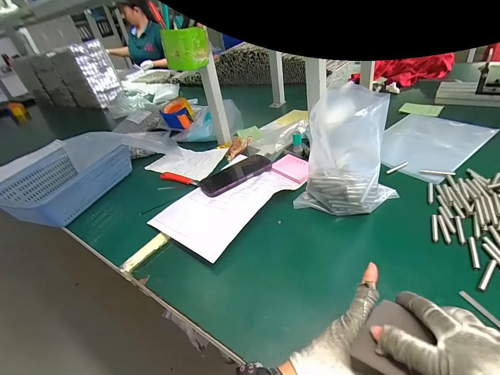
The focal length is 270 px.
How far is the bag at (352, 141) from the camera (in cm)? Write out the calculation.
Endpoints: (348, 82), (347, 215)
Actual span: about 22.6 cm
Apparent span = sqrt((348 - 347)^2 + (215 - 82)^2) = 133 px
Distance = focal length * actual span / apparent span = 270 * 22.6 / 133 = 45.9 cm
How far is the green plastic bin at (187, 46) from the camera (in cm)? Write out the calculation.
Endpoints: (163, 48), (209, 49)
Actual span: about 10.6 cm
Apparent span = sqrt((209 - 163)^2 + (49 - 48)^2) = 46 px
Distance = focal length * actual span / apparent span = 270 * 10.6 / 46 = 62.2 cm
